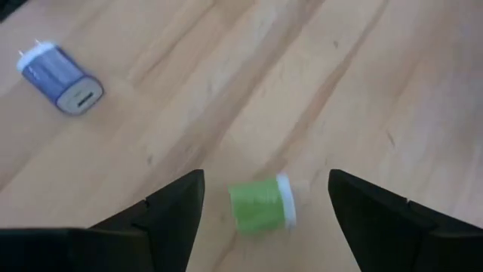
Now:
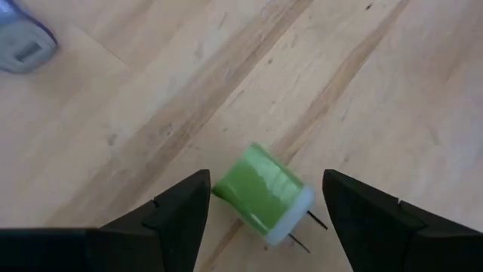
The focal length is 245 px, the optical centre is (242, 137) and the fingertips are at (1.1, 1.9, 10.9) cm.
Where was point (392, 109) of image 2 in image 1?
[357, 121]
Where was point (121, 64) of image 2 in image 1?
[150, 102]
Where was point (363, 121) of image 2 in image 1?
[336, 132]
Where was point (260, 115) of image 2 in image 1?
[260, 134]
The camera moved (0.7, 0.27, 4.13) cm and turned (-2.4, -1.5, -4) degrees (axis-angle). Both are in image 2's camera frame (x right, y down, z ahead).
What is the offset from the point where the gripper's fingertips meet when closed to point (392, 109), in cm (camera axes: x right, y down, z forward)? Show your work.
In image 1: (357, 121)
Lens distortion: small
Without the rotation = (357, 121) rotated by (2.4, 1.5, 4) degrees = (366, 119)
Disparity in x = 366 - 392 = -26 px
Pixels from centre = 366 - 242 = 124 px
Depth = (focal length * move right - pixels from centre * move ahead) / disparity = (245 * 0.7 - 124 * 4.13) / (-26) = (171.5 - 512.12) / (-26) = -340.62 / (-26) = 13.1 cm
Right of the camera = (x - centre x) * depth / focal length = (392 - 242) * 13.1 / 245 = 8.0 cm
Down from the camera = (y - centre y) * depth / focal length = (109 - 137) * 13.1 / 245 = -1.5 cm
Offset = (right, down, depth) - fingertips = (8.0, -1.5, 13.1) - (1.1, 1.9, 10.9) = (6.9, -3.4, 2.2) cm
Between the fingers? no
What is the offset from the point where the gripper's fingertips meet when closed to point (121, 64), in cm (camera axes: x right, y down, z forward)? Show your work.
In image 1: (150, 102)
Lens distortion: small
Without the rotation = (150, 102) rotated by (2.4, 1.5, 4) degrees = (160, 86)
Disparity in x = 160 - 121 = 39 px
Pixels from centre = 160 - 242 = -82 px
Depth = (focal length * move right - pixels from centre * move ahead) / disparity = (245 * 0.7 - (-82) * 4.13) / 39 = (171.5 - (-338.66)) / 39 = 510.16 / 39 = 13.1 cm
Right of the camera = (x - centre x) * depth / focal length = (121 - 242) * 13.1 / 245 = -6.5 cm
Down from the camera = (y - centre y) * depth / focal length = (64 - 137) * 13.1 / 245 = -3.9 cm
Offset = (right, down, depth) - fingertips = (-6.5, -3.9, 13.1) - (1.1, 1.9, 10.9) = (-7.6, -5.8, 2.2) cm
Between the fingers? no
